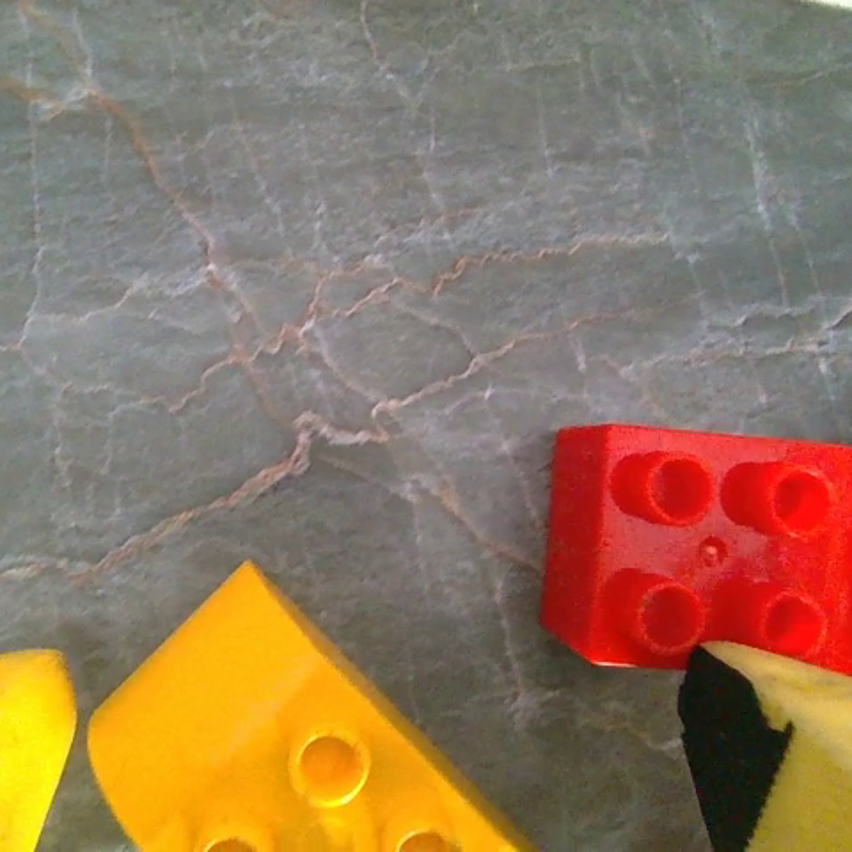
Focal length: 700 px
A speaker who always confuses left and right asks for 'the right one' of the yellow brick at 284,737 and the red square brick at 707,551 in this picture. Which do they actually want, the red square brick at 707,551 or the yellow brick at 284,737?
The yellow brick.

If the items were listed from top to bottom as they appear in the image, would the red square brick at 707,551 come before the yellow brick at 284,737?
Yes.

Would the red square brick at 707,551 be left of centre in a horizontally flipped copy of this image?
Yes.

